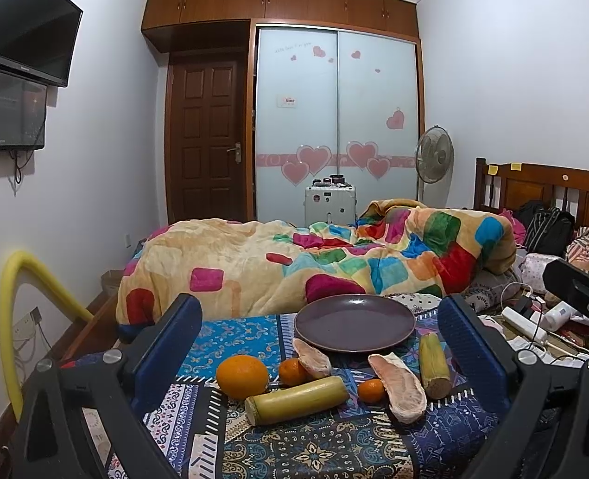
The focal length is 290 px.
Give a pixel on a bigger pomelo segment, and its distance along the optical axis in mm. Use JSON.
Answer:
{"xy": [399, 386], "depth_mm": 268}

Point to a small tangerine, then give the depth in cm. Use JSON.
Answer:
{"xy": [293, 371], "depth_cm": 31.9}

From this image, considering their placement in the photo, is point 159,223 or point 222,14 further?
point 159,223

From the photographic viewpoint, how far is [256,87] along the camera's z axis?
2.036 metres

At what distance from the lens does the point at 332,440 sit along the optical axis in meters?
0.234

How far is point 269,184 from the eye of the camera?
2.251 meters

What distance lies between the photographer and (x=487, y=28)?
115.6 centimetres

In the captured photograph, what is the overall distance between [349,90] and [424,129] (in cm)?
77.2

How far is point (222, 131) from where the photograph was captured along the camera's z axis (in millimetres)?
2617

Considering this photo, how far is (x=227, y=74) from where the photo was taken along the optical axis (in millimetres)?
2465

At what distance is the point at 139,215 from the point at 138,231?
0.455 feet

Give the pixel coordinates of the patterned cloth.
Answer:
(319,463)

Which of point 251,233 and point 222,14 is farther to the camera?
point 222,14

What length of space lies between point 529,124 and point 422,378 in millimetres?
1607

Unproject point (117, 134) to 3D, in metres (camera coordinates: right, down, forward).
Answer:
(-1.342, -0.738, 1.719)

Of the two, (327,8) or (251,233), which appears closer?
(251,233)

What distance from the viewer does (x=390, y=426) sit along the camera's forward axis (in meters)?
0.239

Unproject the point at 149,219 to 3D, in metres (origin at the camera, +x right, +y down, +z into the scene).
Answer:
(-1.400, -0.169, 2.497)

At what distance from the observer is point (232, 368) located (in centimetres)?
30.2

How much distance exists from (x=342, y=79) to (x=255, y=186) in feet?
3.775

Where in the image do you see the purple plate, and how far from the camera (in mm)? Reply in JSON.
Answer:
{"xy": [354, 322], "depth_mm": 458}
